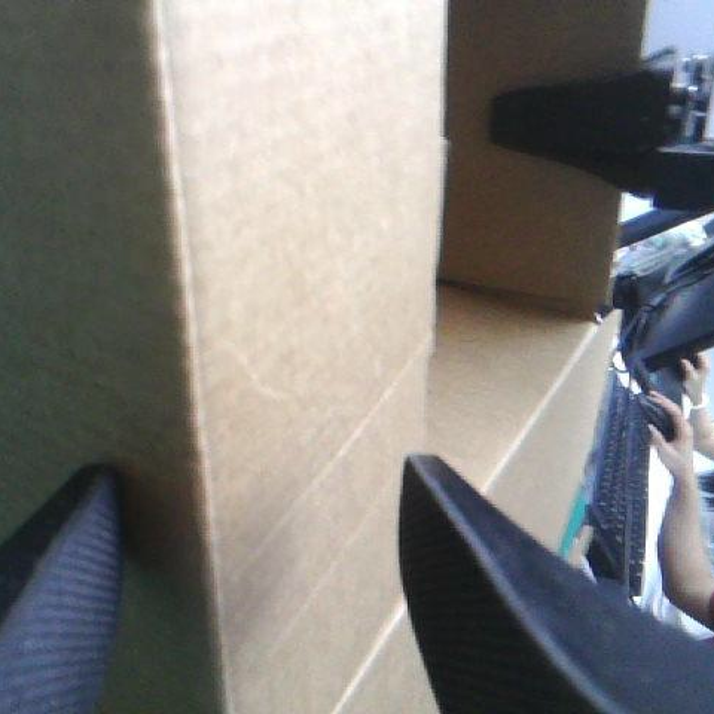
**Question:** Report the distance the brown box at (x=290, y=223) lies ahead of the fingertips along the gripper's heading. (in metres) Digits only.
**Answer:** 0.012

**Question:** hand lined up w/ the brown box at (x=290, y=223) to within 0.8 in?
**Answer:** Nope.

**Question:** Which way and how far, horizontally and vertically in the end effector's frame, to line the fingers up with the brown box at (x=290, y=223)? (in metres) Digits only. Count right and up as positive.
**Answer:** 0.004, 0.045

